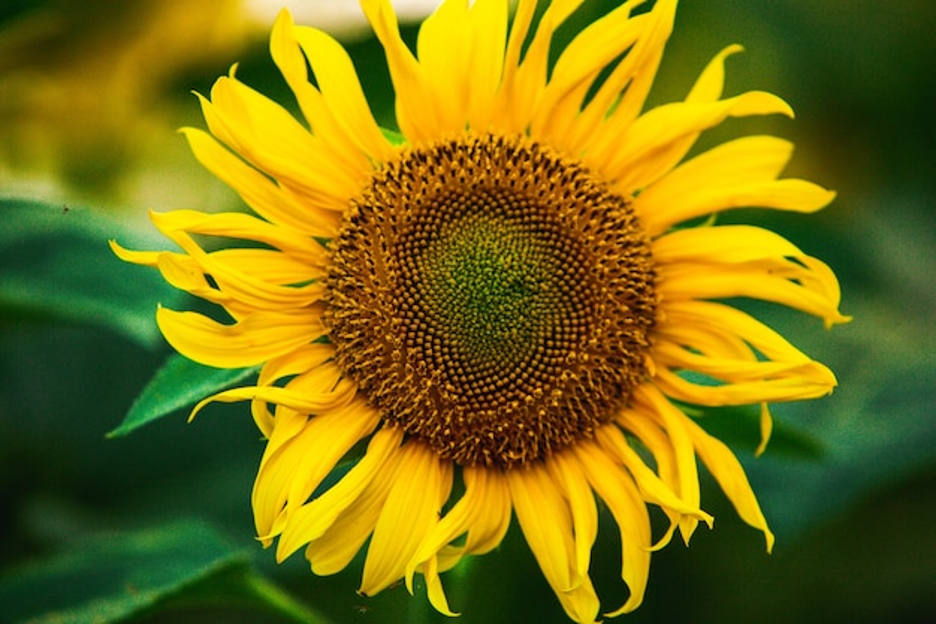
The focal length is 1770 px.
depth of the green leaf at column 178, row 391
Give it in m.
about 0.511 m
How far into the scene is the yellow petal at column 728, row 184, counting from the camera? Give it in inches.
about 21.2 in
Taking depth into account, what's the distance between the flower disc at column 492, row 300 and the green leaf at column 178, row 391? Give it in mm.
about 96 mm
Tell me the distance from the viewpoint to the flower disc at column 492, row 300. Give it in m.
about 0.529 m
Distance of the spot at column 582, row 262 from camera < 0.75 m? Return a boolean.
true
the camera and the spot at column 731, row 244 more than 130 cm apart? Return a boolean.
false
